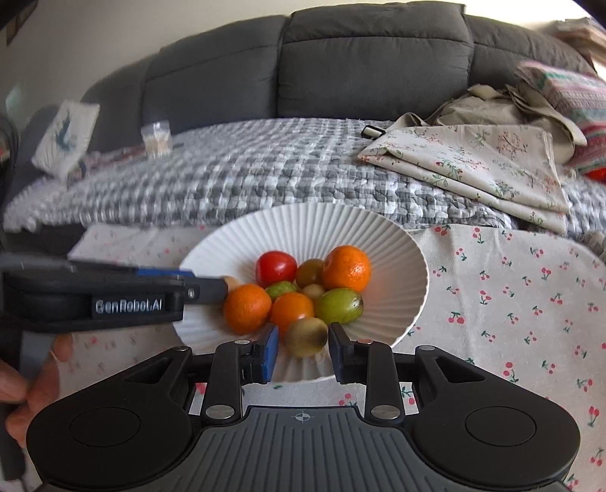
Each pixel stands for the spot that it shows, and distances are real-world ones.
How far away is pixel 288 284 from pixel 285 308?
3.8 cm

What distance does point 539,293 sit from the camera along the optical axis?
0.203m

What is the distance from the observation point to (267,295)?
0.666ft

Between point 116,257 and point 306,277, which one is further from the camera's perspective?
point 116,257

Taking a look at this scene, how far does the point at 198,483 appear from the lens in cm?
3.5

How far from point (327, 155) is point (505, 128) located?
32.1cm

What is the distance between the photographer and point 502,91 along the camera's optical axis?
484mm

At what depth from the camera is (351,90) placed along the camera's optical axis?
66.3 centimetres

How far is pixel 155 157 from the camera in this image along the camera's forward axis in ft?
1.794

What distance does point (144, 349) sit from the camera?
221mm

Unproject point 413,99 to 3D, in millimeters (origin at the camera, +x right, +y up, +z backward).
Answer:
(287, 426, -616)

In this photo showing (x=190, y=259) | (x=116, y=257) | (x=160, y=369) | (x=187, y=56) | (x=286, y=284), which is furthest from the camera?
(x=187, y=56)

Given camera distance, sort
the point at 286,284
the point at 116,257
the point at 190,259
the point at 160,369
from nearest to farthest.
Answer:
the point at 160,369, the point at 286,284, the point at 190,259, the point at 116,257

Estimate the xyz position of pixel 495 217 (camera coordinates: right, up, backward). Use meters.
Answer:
(0.220, 0.051, -0.269)

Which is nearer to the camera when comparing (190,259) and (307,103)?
(190,259)

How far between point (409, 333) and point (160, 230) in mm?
373

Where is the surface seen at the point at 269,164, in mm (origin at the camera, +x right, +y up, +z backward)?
(-50, 141, -391)

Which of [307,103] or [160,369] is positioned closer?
[160,369]

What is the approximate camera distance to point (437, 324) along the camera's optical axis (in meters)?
0.213

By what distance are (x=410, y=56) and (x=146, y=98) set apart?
978 mm

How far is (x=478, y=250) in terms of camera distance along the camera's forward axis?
0.260 meters

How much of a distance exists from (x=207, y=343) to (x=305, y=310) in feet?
0.241

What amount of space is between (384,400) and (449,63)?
0.847 meters
